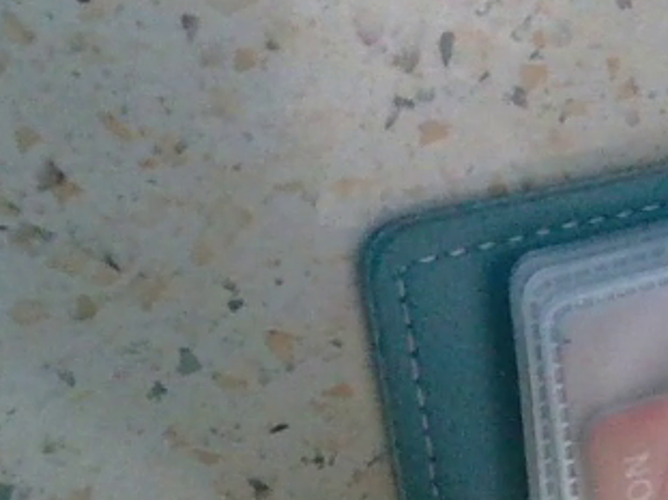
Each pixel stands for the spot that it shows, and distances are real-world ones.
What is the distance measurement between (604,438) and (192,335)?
0.132 ft

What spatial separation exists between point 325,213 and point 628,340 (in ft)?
0.101

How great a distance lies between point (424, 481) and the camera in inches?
3.33

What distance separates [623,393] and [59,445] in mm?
53

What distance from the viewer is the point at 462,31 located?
0.078 metres

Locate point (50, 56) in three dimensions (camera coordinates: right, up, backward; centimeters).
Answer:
(-2.2, 1.5, -7.1)

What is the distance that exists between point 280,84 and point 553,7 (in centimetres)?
2.7

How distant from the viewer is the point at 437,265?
0.259 ft

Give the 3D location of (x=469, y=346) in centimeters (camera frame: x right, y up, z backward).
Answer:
(1.3, -0.9, -8.0)

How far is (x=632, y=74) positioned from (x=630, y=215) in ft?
0.047

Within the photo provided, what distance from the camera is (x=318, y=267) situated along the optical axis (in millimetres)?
80

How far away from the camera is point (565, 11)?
7.9 centimetres

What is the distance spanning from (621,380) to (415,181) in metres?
0.027

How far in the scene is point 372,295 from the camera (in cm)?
8.0

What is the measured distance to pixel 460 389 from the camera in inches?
3.19

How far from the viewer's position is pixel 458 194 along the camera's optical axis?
0.267 ft

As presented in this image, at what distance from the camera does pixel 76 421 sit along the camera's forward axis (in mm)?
78

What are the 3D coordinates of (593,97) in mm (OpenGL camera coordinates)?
(26, 15, -82)
